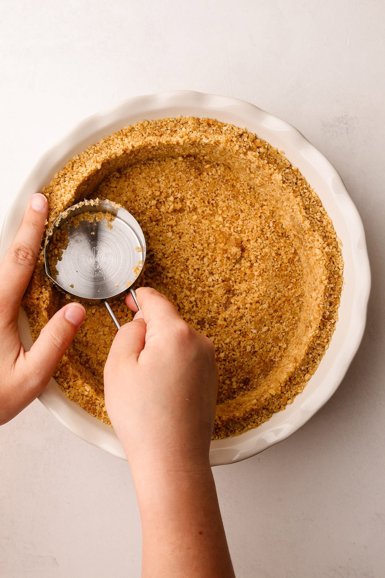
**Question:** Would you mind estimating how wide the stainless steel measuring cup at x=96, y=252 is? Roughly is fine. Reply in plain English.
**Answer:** From the image, the width of the stainless steel measuring cup at x=96, y=252 is estimated at 7 centimeters.

